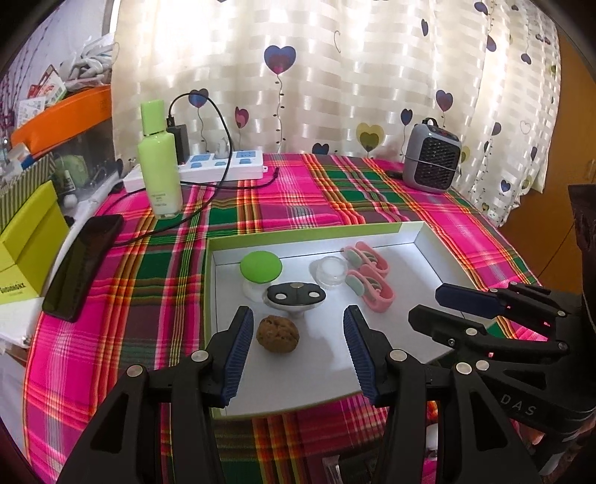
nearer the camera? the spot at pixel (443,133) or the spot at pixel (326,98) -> The spot at pixel (443,133).
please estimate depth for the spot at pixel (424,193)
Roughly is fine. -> 39 centimeters.
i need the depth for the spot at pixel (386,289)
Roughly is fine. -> 19 centimeters.
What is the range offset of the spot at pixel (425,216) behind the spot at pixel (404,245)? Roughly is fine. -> 7 centimeters.
